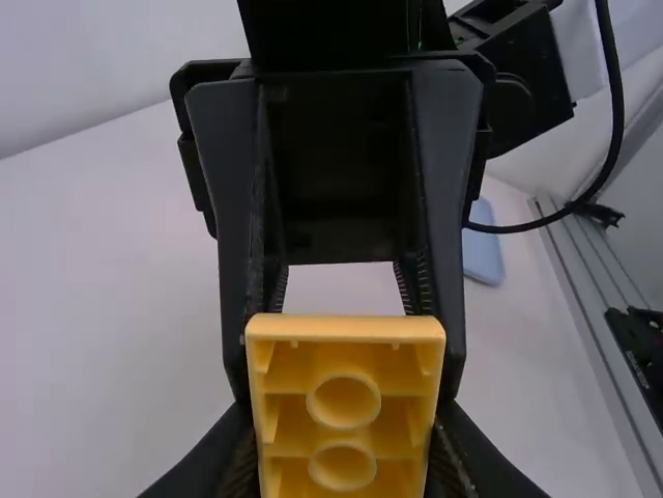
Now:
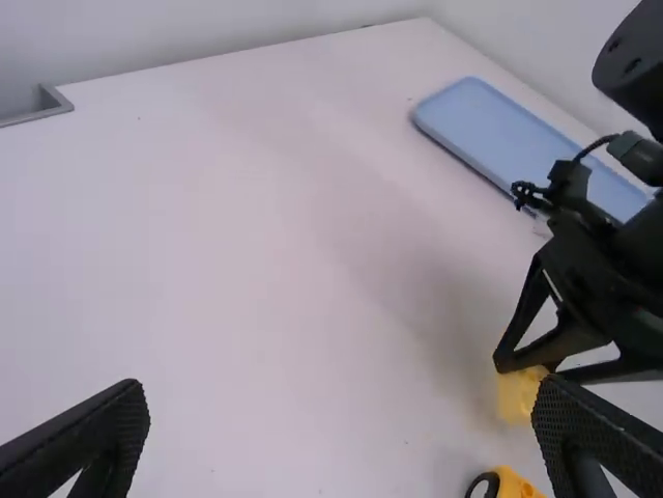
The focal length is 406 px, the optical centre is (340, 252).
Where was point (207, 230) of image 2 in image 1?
[19, 357]
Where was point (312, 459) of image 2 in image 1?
out of view
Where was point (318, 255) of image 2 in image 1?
[160, 343]
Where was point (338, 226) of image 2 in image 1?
[179, 305]
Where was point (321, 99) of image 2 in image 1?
[143, 177]
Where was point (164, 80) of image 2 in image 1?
out of view
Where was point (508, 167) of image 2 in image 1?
hidden
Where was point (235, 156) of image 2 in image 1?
[47, 262]
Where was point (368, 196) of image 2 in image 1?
[208, 265]
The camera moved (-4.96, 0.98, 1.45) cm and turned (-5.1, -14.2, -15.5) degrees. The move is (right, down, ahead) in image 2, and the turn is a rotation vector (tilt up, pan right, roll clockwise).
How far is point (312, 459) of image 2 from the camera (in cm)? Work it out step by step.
In image 1: out of view, so can't triangulate
Depth ≈ 22.2 cm
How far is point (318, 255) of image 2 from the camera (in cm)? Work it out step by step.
In image 1: (160, 343)
Lens distortion: small
Corrected for the turn = (160, 343) rotated by (5.1, 14.2, 15.5) degrees = (260, 267)
Disparity in x = 260 - 318 = -58 px
Pixels from centre = 260 - 340 = -80 px
Depth = (focal length · move right - pixels from centre · move ahead) / disparity = (406 · (-4.96) - (-80) · 1.45) / (-58) = (-2013.76 - (-116)) / (-58) = -1897.76 / (-58) = 32.7 cm
